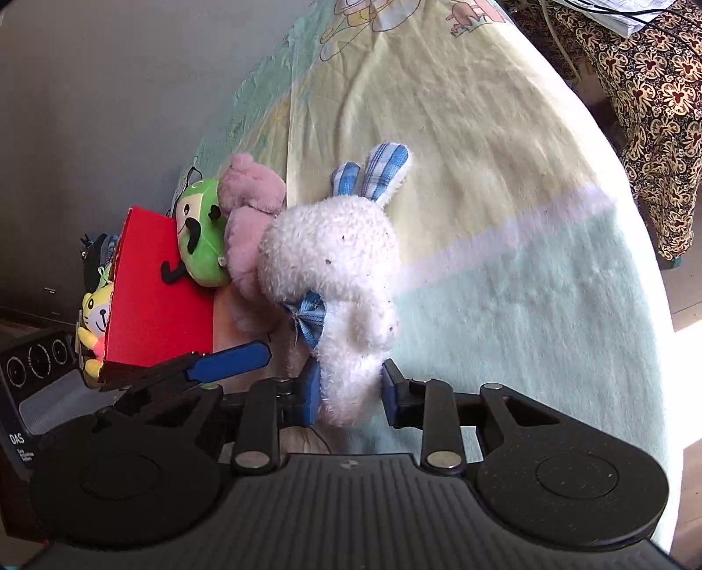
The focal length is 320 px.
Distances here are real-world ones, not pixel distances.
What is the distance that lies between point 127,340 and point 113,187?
0.819 meters

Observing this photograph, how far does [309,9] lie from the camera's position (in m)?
0.438

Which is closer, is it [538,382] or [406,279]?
[538,382]

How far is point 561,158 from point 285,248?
0.145 metres

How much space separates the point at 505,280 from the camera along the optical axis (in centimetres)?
14.3

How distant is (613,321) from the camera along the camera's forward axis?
0.102 metres

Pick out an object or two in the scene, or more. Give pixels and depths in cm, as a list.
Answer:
- yellow plush toy [94, 316]: 43.3 cm
- bed sheet [505, 184]: 15.1 cm
- red box [154, 298]: 32.8 cm
- white plush rabbit [334, 259]: 13.9 cm

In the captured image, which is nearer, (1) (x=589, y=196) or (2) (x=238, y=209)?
(1) (x=589, y=196)

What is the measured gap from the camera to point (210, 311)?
0.381 m

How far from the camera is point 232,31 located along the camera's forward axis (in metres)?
0.465

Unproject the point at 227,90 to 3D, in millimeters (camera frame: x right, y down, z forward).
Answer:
(-278, -432, 601)

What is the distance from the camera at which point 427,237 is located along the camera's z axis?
18.1 cm

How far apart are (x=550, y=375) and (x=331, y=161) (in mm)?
230

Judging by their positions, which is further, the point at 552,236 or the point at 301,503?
the point at 552,236

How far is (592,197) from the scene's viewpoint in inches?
4.58

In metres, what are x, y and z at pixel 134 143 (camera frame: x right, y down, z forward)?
(-0.580, -0.379, 0.676)

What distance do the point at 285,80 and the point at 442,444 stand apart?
1.576ft

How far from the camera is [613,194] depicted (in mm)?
110
